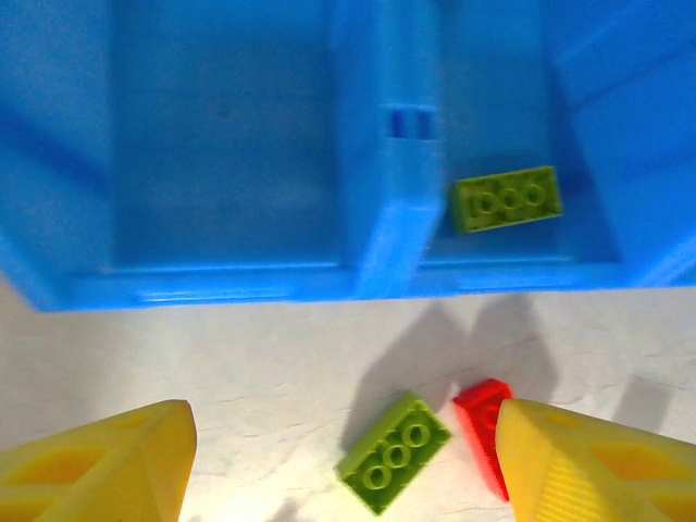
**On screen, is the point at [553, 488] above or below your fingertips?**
The point at [553, 488] appears below the fingertips in the frame.

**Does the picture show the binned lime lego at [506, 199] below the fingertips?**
No.

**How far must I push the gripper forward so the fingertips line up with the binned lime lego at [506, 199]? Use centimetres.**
Approx. 18.5 cm.

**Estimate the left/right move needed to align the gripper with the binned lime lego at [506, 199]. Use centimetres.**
Roughly 10.1 cm right for the binned lime lego at [506, 199].

